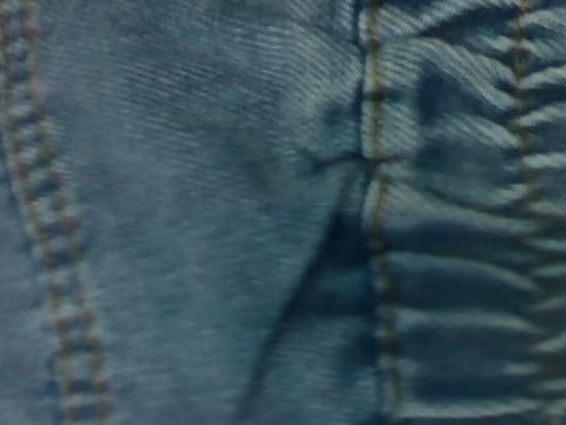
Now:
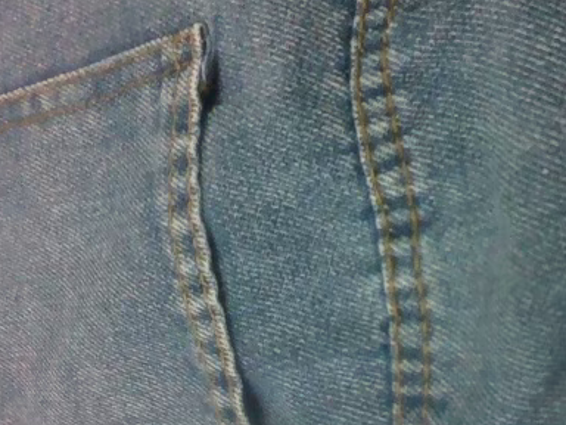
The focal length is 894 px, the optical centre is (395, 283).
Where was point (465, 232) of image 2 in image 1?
[121, 255]
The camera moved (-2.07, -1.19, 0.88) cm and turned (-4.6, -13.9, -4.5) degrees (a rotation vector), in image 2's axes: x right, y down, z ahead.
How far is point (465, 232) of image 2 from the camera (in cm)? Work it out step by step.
Match in image 1: (121, 255)
Lens distortion: small
Corrected for the turn = (121, 255) rotated by (4.6, 13.9, 4.5) degrees = (351, 173)
Disparity in x = 351 - 465 = -114 px
Pixels from centre = 351 - 395 = -44 px
Depth = (focal length · move right - pixels from centre · move ahead) / disparity = (894 · (-2.07) - (-44) · 0.88) / (-114) = (-1850.58 - (-38.72)) / (-114) = -1811.86 / (-114) = 15.9 cm
